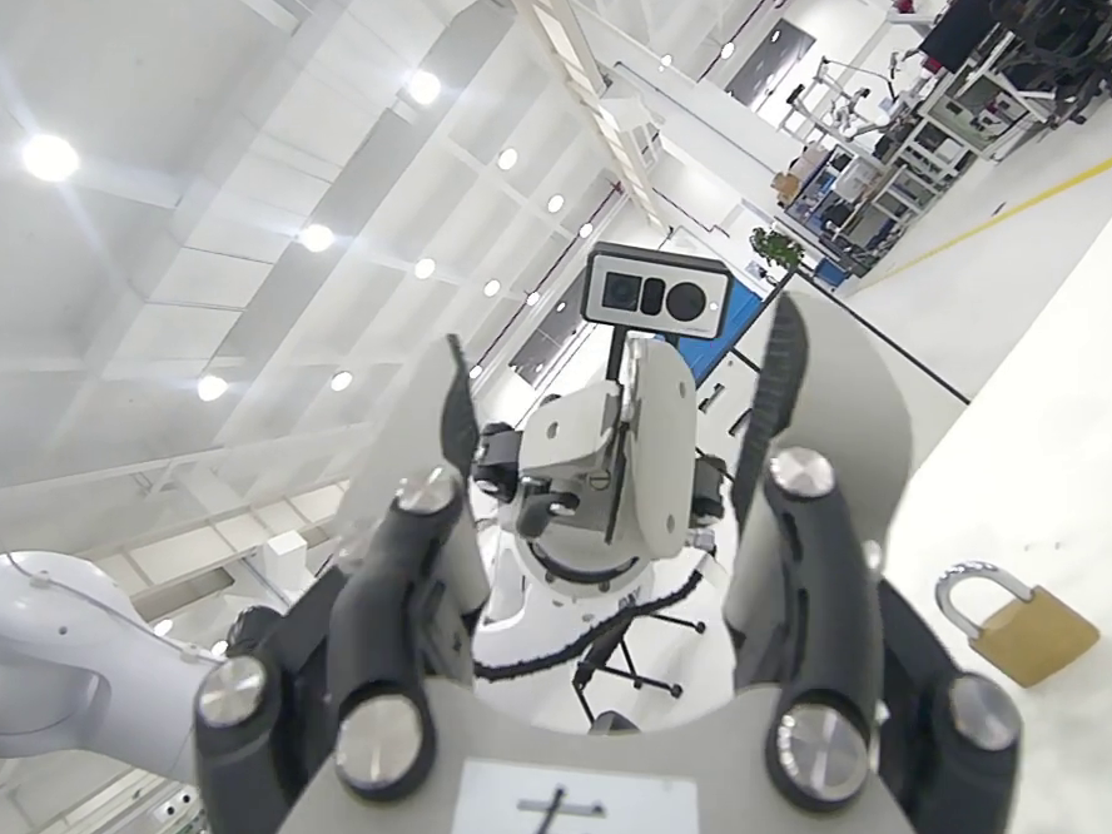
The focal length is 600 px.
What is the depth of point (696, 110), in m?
5.30
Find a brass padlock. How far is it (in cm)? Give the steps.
Pixel: (1034, 636)
Endpoints: (982, 657), (1034, 588)
Size in pixels = sqrt((1034 - 982)^2 + (657 - 588)^2) = 86 px
Physical size: about 4.1 cm
Depth = focal length * physical size / size in pixels = 600 * 4.1 / 86 = 28.6 cm
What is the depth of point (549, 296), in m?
7.10
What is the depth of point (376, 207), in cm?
473.5
